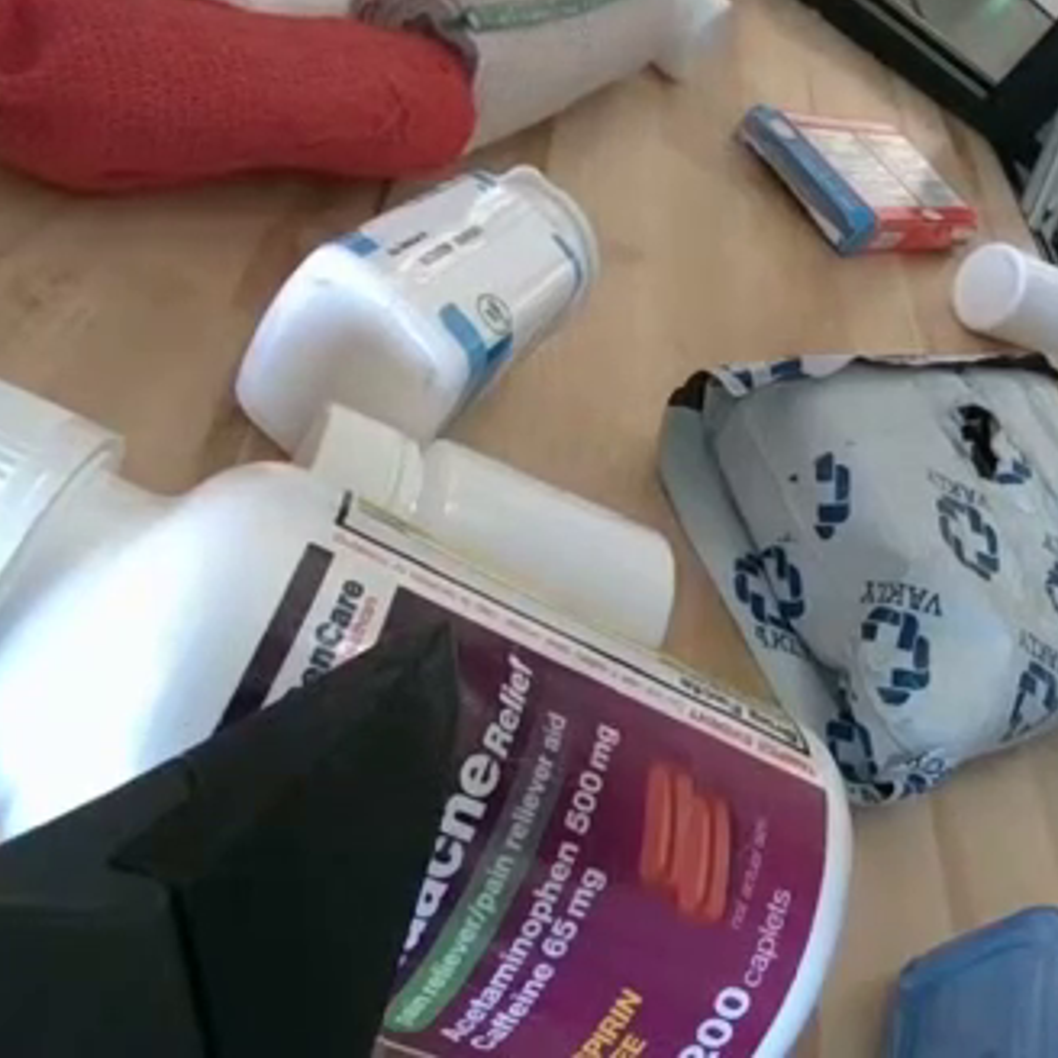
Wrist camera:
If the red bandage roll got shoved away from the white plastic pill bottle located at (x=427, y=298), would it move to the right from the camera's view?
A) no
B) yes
A
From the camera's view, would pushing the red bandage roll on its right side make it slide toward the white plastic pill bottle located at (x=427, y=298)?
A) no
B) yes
A
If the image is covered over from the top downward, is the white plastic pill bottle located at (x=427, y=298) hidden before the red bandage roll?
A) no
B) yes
A
